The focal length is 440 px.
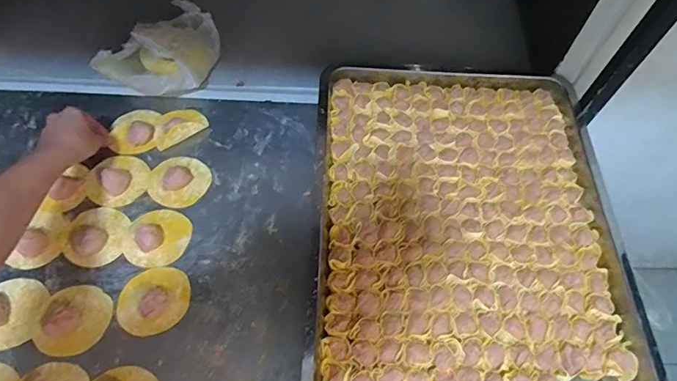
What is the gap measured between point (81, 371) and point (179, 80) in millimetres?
390

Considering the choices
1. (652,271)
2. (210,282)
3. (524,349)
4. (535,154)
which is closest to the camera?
(524,349)

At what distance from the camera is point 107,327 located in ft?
1.752

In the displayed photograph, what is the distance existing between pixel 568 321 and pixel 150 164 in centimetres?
58.3

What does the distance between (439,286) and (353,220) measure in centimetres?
13.3

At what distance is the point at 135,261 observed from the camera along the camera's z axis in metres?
0.570

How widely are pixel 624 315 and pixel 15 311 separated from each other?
0.715 metres

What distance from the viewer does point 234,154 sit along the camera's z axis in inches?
25.54

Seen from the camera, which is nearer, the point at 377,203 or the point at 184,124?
the point at 377,203

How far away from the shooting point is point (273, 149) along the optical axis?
2.138 feet

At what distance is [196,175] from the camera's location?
62.3cm

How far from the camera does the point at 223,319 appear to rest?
538 millimetres

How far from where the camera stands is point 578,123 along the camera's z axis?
649 millimetres

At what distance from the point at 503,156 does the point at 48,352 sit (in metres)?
0.608

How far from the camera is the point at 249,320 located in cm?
53.8

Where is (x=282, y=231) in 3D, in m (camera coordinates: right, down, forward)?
(-0.074, 0.053, 0.589)

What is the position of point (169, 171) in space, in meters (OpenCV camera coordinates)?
(-0.231, -0.027, 0.618)

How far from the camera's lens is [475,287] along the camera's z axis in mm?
528

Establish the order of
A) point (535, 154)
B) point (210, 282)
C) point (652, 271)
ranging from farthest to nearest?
point (652, 271) → point (535, 154) → point (210, 282)

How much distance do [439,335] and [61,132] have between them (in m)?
0.509

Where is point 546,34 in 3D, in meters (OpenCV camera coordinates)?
(0.405, -0.305, 0.828)

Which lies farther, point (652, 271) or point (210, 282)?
point (652, 271)

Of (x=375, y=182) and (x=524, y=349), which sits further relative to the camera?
(x=375, y=182)
